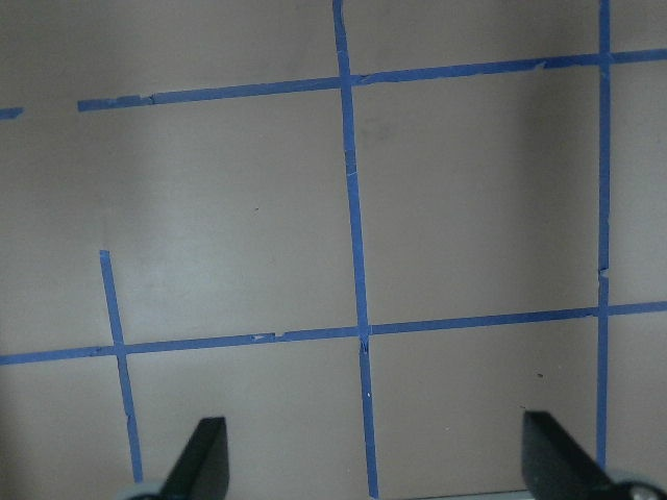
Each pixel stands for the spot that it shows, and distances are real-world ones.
Straight-line distance, the spot at pixel (593, 332) to the spot at pixel (460, 333)? Between the spot at pixel (593, 332) and the spot at pixel (460, 333), the distance is 13.4 cm.
How far away from the viewer does the spot at pixel (593, 332) sit? From the viewpoint of this photo, the spot at pixel (593, 332) is 48.7 cm away.
Estimate the camera's range to the spot at pixel (347, 358). The spot at pixel (347, 358) appears at a camera distance of 49.3 cm.
How far off is the spot at pixel (35, 213) from whoever took this picture? Judging by eye, the spot at pixel (35, 213) is 47.0 cm from the camera.
For the log: distance between the spot at pixel (8, 55) and the spot at pixel (425, 296)? The estimated distance from the spot at pixel (425, 296) to the spot at pixel (8, 55) is 45.5 cm.
I'd like the distance from the camera to the spot at pixel (8, 55). Along the camera's viewing axis, the spot at pixel (8, 55) is 44.6 cm out.
